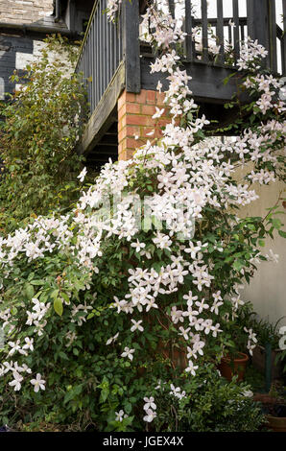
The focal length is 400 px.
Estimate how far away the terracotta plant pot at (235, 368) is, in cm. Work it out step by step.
Edges: (218, 366), (246, 366)
Real span ≈ 25.0 cm
Span in pixels = 246 - 218 = 28 px
Distance from the camera = focal length * real span / span in pixels = 400 * 25.0 / 28 = 357.1 cm
